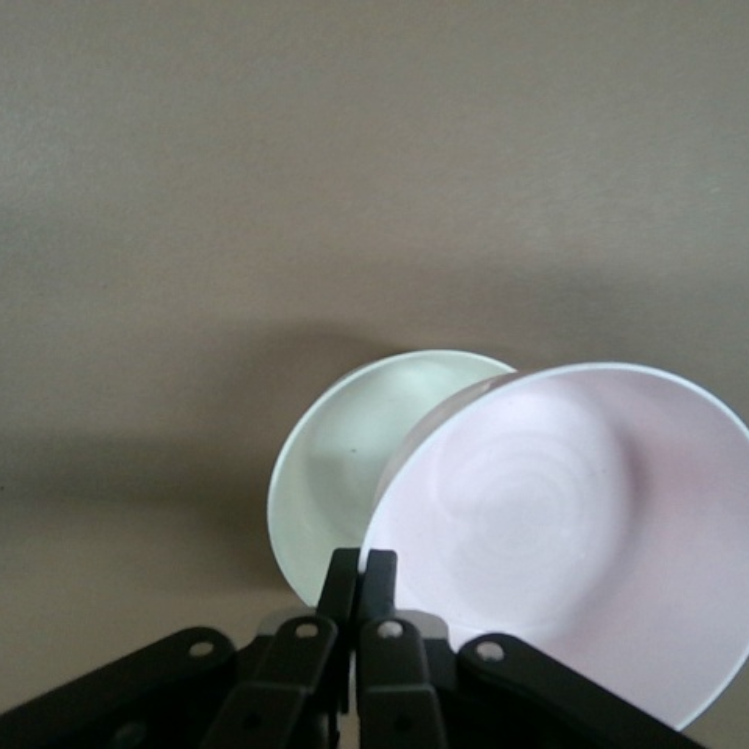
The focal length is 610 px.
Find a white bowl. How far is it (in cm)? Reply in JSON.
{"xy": [336, 453], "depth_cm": 23.7}
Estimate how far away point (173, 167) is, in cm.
22.0
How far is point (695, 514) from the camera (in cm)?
18.0
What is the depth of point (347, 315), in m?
0.245
